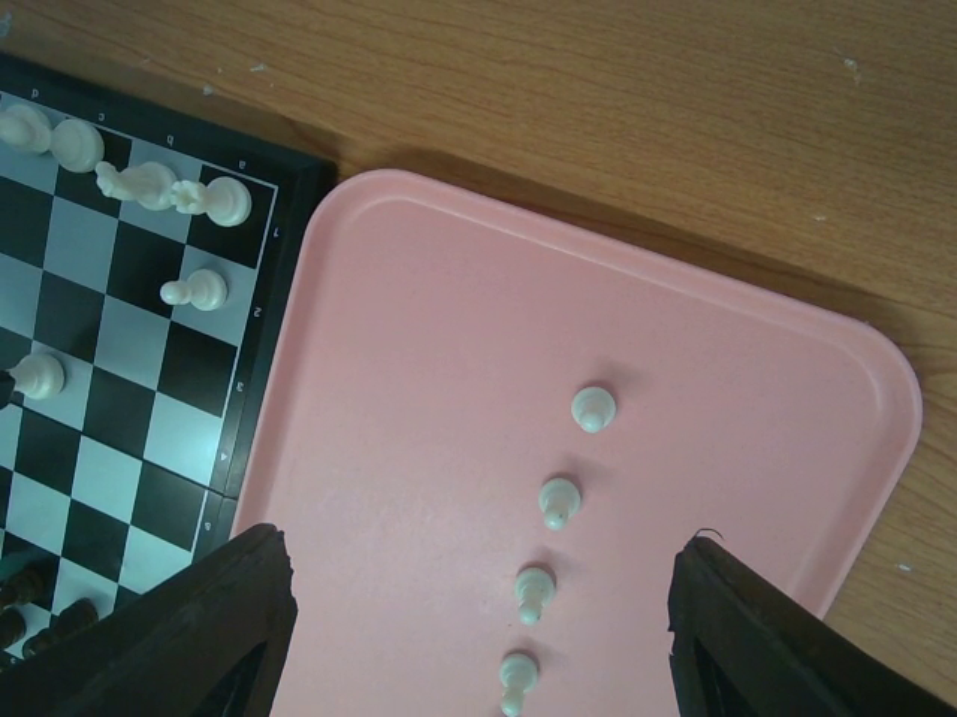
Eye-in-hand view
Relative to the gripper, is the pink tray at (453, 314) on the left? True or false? True
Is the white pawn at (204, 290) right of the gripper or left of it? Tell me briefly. Should be left.
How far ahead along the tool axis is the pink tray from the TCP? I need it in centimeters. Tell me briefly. Still 13.6 centimeters.
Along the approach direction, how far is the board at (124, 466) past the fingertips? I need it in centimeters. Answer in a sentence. That'd be 13.2 centimeters.
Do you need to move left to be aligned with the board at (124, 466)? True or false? True
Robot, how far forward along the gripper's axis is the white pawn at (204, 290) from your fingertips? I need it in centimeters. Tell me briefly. Around 13.7 centimeters forward.
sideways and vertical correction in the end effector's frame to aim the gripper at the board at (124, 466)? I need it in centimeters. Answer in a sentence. The gripper should go 15.7 centimeters left and 8.0 centimeters down.
